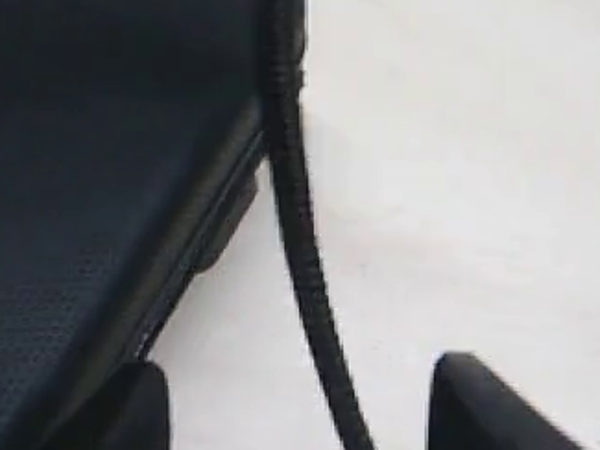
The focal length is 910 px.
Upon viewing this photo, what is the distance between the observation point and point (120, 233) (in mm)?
177

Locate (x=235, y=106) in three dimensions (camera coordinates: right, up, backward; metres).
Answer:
(-0.014, 0.026, -0.195)

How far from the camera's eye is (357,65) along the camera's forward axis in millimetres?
276

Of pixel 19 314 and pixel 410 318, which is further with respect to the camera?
pixel 410 318

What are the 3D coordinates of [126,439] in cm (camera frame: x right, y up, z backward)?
(-1.8, -2.2, -9.2)

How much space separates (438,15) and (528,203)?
2.68 inches

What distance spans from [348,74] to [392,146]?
27 millimetres

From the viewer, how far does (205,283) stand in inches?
9.46

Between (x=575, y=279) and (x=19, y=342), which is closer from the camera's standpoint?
(x=19, y=342)

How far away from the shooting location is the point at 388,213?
10.11 inches

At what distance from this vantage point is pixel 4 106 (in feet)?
0.60

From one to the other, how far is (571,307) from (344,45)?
0.10 metres

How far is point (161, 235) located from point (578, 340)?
0.415 ft

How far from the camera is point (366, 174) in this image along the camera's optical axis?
10.26 inches

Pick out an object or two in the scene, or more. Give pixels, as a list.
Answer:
- black cord (298,176)

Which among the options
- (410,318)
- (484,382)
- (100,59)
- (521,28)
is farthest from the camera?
(521,28)

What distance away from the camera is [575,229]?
0.26 metres

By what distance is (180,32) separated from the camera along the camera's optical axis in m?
0.20
